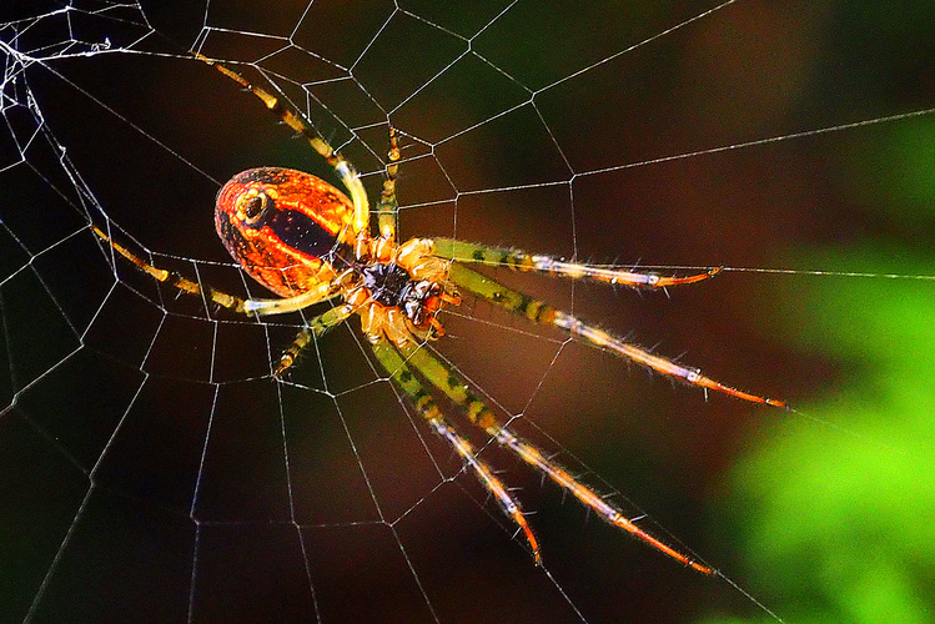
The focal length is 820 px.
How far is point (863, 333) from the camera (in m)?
0.02
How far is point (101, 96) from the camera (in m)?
0.03
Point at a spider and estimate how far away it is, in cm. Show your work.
Location: (402, 297)
Opposite edges: (222, 187), (712, 572)
Span in the image = sqrt((712 - 222)**2 + (572 - 187)**2) = 623 px
True span ~ 1.7 cm
Depth = focal length * true span / span in the image = 820 * 1.7 / 623 = 2.2 cm
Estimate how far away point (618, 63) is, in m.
0.03
